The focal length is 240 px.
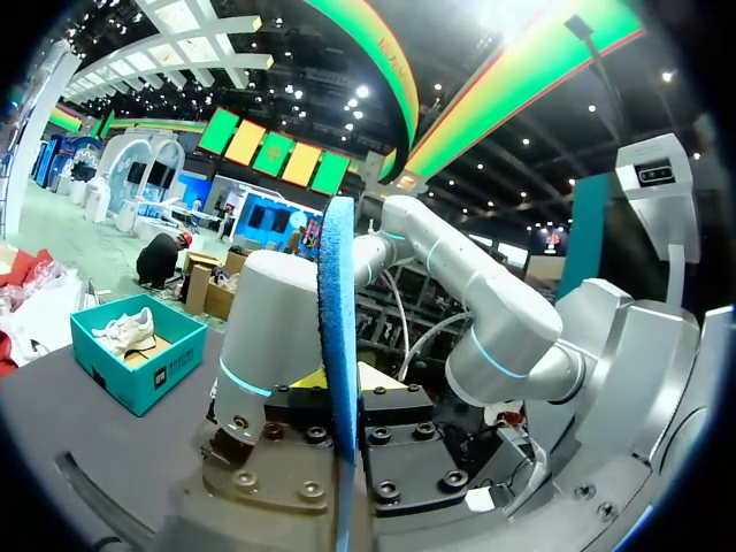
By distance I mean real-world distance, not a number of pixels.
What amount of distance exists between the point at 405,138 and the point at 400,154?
2.219ft

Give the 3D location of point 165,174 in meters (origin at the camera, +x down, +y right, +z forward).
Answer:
(-2.260, -4.360, 3.791)

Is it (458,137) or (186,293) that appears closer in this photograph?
(186,293)

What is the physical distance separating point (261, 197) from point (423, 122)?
4.536 meters

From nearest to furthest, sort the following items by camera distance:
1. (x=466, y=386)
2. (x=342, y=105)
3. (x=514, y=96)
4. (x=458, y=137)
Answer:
(x=466, y=386) < (x=514, y=96) < (x=458, y=137) < (x=342, y=105)

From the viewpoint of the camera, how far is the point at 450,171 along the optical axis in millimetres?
6075

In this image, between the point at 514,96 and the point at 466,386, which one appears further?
the point at 514,96

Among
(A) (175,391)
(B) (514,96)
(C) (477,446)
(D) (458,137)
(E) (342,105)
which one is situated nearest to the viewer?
(A) (175,391)

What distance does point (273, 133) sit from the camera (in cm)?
583.6

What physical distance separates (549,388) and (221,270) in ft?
10.355

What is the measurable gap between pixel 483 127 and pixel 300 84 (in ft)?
13.620

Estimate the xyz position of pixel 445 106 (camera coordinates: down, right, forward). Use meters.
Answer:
(-3.425, 1.739, 3.850)

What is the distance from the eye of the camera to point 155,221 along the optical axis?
3771mm

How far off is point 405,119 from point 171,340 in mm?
4867

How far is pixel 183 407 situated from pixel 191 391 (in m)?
0.077

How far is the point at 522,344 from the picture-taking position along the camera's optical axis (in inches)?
9.93

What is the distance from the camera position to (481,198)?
256.02 inches

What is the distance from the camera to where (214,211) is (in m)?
5.635

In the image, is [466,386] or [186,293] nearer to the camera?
[466,386]

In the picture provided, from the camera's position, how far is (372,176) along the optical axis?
6348mm

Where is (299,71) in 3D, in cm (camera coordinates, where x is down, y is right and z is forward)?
(-447.0, -132.5, 384.1)

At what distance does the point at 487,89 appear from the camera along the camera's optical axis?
2.657 m

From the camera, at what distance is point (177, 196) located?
4.621 metres
